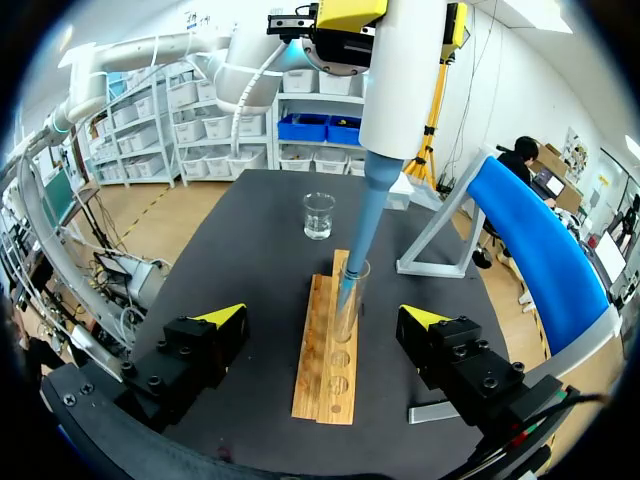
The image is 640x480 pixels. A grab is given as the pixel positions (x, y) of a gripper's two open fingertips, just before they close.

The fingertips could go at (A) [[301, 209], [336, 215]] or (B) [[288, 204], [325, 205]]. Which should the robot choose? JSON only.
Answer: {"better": "A", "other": "finger_hits_object"}

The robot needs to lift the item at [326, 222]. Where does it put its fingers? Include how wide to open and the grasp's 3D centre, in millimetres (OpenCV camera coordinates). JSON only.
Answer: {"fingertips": [[298, 212], [338, 214]], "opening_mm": 85, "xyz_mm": [-12, -43, 446]}

